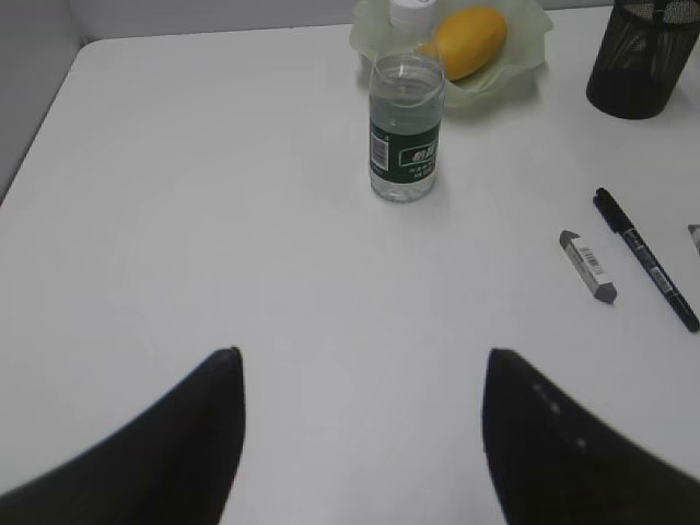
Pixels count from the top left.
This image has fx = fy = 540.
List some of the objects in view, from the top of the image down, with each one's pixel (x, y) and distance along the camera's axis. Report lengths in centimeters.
- yellow mango: [467, 38]; 54.7 cm
- black mesh pen holder: [644, 50]; 48.5 cm
- pale green bowl: [523, 50]; 56.1 cm
- clear plastic water bottle: [407, 86]; 39.4 cm
- black marker pen: [615, 217]; 44.6 cm

